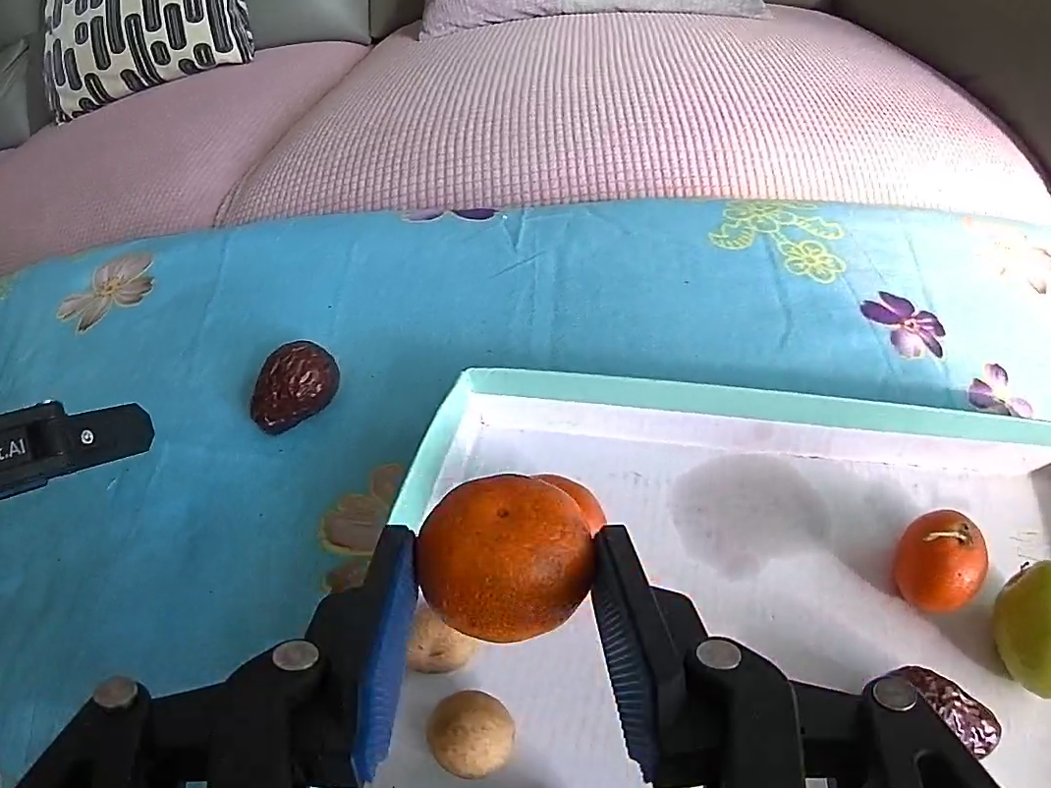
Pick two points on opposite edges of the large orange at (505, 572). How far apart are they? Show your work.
True size ≈ 3.3 cm
Opposite edges: (505, 475), (505, 642)
Apparent size = 642 − 475 = 167 px
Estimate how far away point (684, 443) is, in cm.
22.3
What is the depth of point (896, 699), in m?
0.060
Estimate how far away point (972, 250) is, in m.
0.275
